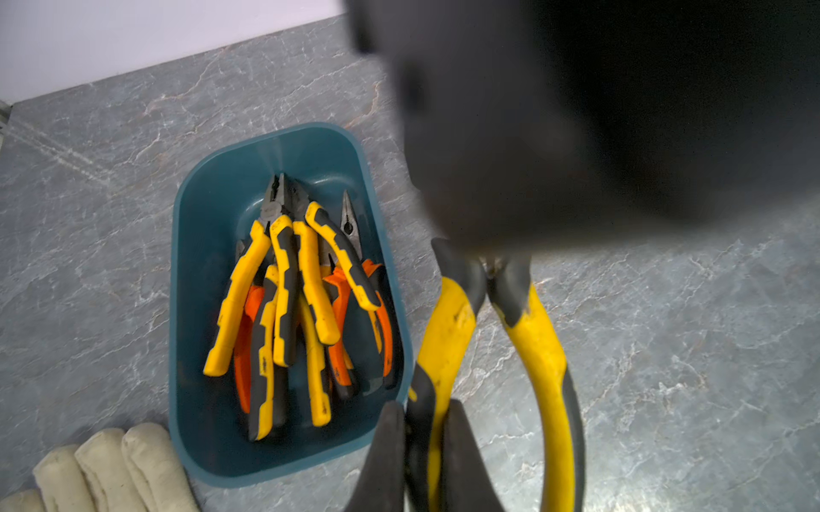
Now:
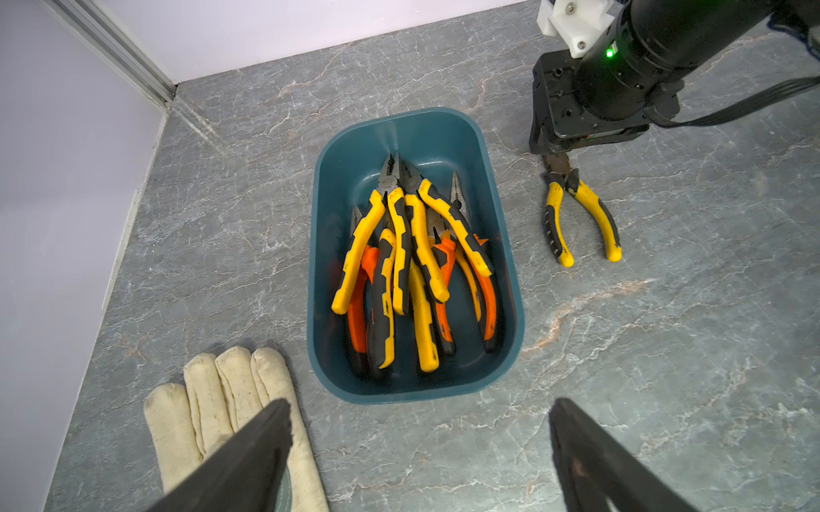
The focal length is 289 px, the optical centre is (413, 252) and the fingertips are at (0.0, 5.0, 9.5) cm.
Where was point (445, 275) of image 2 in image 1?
[338, 310]
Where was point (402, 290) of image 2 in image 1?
[284, 340]
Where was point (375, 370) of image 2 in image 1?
[254, 442]
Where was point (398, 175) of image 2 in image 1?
[283, 200]
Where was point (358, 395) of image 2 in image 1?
[239, 477]
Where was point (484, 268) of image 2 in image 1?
[368, 304]
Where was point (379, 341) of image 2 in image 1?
[255, 408]
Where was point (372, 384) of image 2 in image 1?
[269, 446]
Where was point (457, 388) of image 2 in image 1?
[353, 444]
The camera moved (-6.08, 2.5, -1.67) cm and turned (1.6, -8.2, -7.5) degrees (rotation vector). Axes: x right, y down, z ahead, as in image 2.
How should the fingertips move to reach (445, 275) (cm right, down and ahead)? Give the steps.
In image 1: (338, 310)
Lens distortion: small
Corrected for the turn = (338, 310) rotated by (-1.6, 8.2, 7.5) degrees = (373, 309)
Disparity in x = 373 - 445 = -72 px
Pixels from centre = 373 - 413 = -40 px
Depth = (focal length * move right - pixels from centre * move ahead) / disparity = (289 * (-6.08) - (-40) * (-1.67)) / (-72) = (-1757.12 - 66.8) / (-72) = -1823.92 / (-72) = 25.3 cm
Right of the camera = (x - centre x) * depth / focal length = (445 - 413) * 25.3 / 289 = 2.8 cm
Down from the camera = (y - centre y) * depth / focal length = (275 - 252) * 25.3 / 289 = 2.0 cm
Offset = (right, down, depth) - fingertips = (2.8, 2.0, 25.3) - (0.0, 5.0, 9.5) = (2.8, -3.0, 15.8) cm
Between the fingers? no
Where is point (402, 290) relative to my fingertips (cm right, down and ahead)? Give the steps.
In image 1: (284, 340)
Lens distortion: small
Corrected for the turn = (284, 340) rotated by (-1.6, 8.2, 7.5) degrees = (320, 330)
Disparity in x = 320 - 402 = -82 px
Pixels from centre = 320 - 413 = -93 px
Depth = (focal length * move right - pixels from centre * move ahead) / disparity = (289 * (-6.08) - (-93) * (-1.67)) / (-82) = (-1757.12 - 155.31) / (-82) = -1912.43 / (-82) = 23.3 cm
Right of the camera: about -0.9 cm
Down from the camera: about 2.9 cm
Offset = (right, down, depth) - fingertips = (-0.9, 2.9, 23.3) - (0.0, 5.0, 9.5) = (-0.9, -2.1, 13.8) cm
Between the fingers? no
